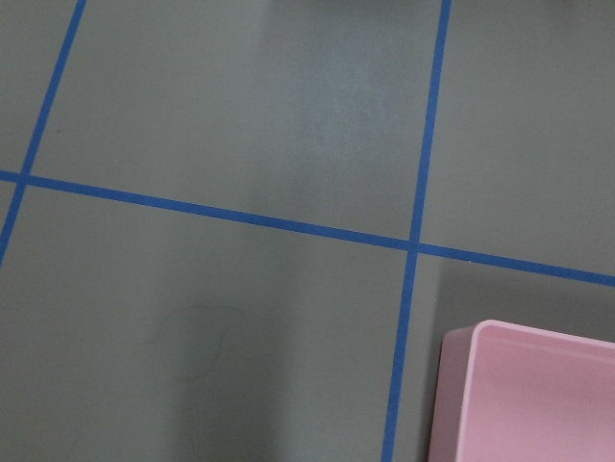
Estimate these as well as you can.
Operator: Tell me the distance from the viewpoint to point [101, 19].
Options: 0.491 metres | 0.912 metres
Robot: 0.491 metres
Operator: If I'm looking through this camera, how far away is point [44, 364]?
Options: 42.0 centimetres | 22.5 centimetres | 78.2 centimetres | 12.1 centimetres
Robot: 42.0 centimetres
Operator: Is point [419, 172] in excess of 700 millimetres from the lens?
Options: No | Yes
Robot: No
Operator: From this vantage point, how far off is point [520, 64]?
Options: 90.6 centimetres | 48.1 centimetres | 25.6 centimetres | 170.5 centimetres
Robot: 48.1 centimetres
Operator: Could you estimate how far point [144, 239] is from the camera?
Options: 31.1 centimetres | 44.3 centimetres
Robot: 44.3 centimetres
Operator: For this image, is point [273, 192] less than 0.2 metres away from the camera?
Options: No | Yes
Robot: No
